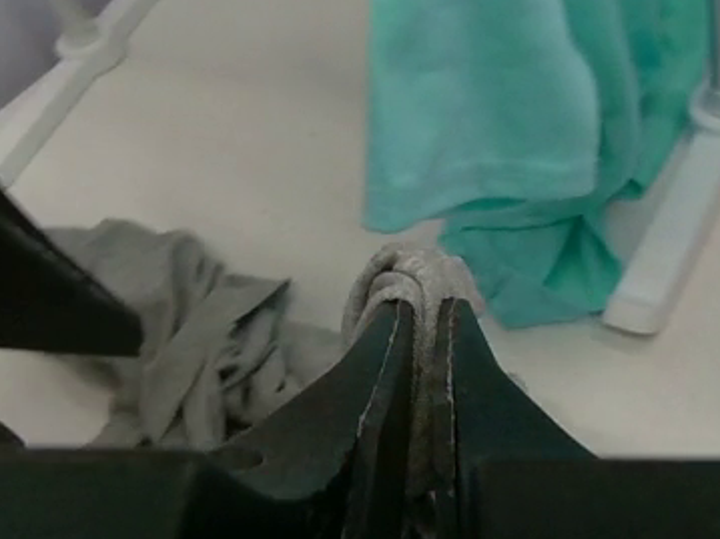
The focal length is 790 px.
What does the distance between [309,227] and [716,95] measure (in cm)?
29.4

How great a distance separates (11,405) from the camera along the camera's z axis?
0.561 metres

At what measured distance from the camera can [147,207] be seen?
63.9 cm

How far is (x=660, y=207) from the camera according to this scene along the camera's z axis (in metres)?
0.469

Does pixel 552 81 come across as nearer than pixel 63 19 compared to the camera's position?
Yes

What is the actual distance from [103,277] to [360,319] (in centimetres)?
45.2

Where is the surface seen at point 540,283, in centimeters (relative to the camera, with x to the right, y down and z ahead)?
(11.0, 0.8, 47.1)

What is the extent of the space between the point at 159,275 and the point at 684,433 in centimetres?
35.0

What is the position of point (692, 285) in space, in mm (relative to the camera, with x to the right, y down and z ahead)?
(201, 10, 455)

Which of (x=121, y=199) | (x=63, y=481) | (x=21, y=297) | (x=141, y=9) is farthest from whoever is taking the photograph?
(x=141, y=9)

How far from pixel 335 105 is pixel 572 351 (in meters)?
0.301

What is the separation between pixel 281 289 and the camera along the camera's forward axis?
1.592 feet

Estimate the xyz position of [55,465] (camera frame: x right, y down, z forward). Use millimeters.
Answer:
(-13, 9, 37)

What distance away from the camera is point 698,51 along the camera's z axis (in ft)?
1.745

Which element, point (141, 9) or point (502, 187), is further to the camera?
point (141, 9)

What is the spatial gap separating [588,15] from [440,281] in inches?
7.79

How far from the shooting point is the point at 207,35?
76.0 cm

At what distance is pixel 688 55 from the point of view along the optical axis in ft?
1.755

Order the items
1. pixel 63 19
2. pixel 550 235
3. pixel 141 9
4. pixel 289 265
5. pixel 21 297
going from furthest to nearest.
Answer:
1. pixel 141 9
2. pixel 63 19
3. pixel 289 265
4. pixel 550 235
5. pixel 21 297

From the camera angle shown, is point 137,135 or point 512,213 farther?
point 137,135

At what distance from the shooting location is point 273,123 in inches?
25.82

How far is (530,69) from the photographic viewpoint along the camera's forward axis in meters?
0.278

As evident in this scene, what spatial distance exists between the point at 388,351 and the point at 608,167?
339mm
